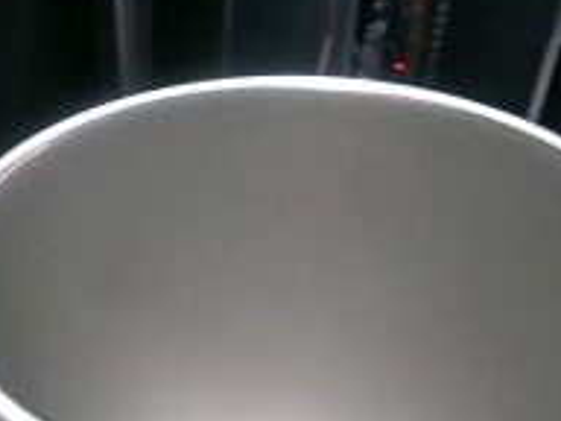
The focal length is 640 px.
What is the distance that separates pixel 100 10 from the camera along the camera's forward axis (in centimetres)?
141.8

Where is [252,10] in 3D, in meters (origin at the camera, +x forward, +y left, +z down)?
(1.323, 0.061, -0.403)

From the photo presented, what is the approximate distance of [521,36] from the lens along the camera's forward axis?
1.853 meters

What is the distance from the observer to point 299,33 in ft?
4.647

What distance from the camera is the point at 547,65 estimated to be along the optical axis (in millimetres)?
1519

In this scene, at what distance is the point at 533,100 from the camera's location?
5.136 feet

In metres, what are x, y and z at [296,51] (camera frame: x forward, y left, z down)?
(1.433, -0.030, -0.345)

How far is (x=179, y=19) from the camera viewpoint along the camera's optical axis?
140.6 centimetres

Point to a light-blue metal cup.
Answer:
[314, 352]

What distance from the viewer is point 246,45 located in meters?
1.350

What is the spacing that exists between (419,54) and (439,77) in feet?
0.328

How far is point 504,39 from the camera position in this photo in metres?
1.889
